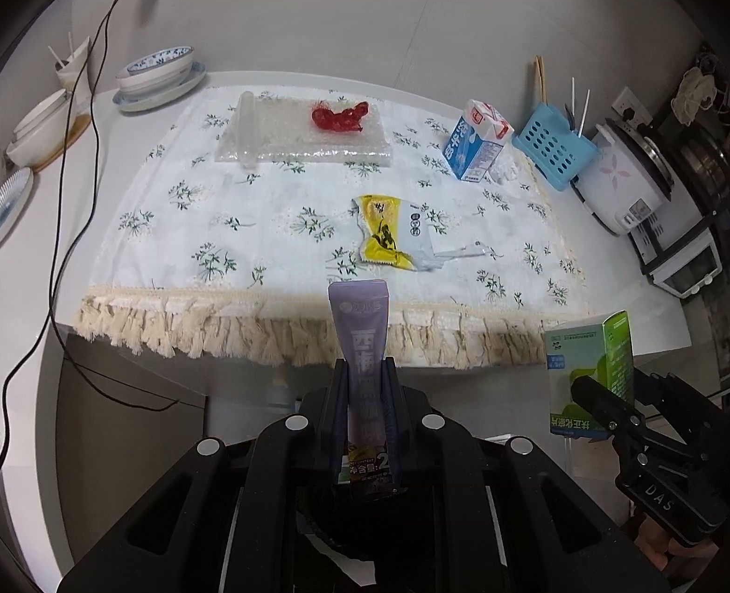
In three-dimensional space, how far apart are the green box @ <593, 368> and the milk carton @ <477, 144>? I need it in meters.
roughly 0.309 m
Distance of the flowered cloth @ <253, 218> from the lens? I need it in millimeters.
roughly 259 mm
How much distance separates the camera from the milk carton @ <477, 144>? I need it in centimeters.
roughly 31.8 cm
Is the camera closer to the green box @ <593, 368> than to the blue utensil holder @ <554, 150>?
yes
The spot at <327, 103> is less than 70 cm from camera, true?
yes
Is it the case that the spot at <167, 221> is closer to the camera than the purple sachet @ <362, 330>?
no
